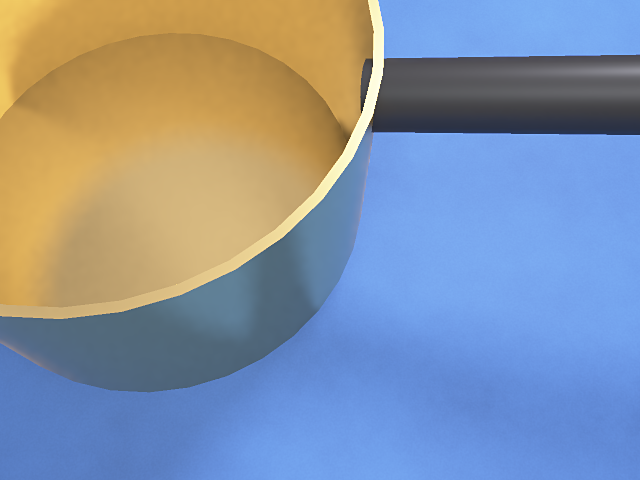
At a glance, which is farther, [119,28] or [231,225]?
[119,28]

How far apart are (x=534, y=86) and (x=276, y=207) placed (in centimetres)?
12.5

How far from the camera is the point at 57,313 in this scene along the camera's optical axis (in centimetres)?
17.7

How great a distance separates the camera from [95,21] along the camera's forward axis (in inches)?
12.23

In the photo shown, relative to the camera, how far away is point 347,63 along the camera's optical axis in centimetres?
26.4

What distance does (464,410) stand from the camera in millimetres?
260

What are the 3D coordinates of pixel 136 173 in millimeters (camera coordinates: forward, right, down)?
(297, -75, -27)

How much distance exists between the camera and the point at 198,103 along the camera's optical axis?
31.1cm

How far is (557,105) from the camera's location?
0.638ft

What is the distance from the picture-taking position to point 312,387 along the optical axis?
264 millimetres

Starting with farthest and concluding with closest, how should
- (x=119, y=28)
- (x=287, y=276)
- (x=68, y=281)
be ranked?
1. (x=119, y=28)
2. (x=68, y=281)
3. (x=287, y=276)

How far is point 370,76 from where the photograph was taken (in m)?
0.206

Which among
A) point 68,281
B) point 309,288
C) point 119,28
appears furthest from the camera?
point 119,28

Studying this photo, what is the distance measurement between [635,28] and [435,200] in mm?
131

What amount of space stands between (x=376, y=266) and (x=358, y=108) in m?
0.063

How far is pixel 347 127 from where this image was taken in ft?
0.960

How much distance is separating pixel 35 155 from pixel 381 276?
15.2cm

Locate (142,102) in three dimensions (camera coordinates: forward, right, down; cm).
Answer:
(31.1, -7.7, -5.9)

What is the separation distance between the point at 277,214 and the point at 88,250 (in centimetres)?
7.5

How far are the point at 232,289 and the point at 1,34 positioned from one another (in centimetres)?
16.9

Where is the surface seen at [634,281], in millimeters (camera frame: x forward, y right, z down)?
(280, 122, 16)

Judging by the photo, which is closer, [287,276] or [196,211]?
[287,276]
